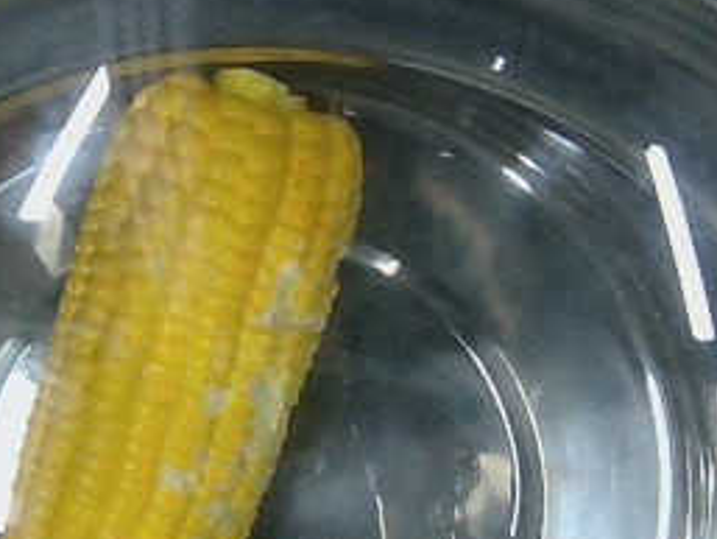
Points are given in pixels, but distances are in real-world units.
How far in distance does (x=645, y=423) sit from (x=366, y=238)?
73 mm

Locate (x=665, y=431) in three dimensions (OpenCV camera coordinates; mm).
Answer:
(66, 35, 287)

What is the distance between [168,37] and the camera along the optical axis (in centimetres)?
20.8

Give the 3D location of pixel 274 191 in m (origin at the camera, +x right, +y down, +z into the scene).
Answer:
(-0.015, -0.014, 0.232)

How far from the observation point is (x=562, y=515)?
0.998ft

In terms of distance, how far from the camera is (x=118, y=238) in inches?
9.24

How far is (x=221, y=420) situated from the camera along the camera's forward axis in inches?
9.46

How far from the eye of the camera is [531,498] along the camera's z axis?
30.5 centimetres

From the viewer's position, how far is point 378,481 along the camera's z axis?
306 mm

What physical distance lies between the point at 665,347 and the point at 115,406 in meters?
0.117

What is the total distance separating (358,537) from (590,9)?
152 mm

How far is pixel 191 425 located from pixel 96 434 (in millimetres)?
18

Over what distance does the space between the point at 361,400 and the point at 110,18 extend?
13.0 cm

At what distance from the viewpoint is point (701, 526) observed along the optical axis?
28.6 cm

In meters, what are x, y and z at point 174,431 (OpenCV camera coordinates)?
(-0.034, 0.030, 0.238)

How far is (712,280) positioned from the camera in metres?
0.234

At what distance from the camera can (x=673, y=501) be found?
0.950 feet
